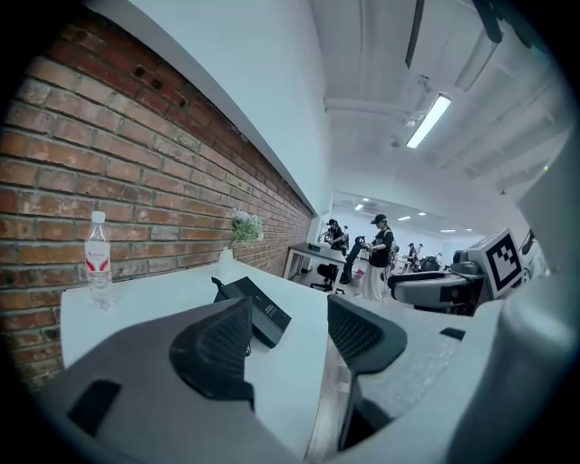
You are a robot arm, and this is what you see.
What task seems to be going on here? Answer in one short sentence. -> A gripper with its jaws open seems to be reaching toward a black object on a white table.
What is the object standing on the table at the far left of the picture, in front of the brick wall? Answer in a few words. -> A clear plastic bottle
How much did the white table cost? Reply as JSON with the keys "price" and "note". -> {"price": null, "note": "The photo doesn't show what the table cost, so I can't tell."}
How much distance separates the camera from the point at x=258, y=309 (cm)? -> 33 cm
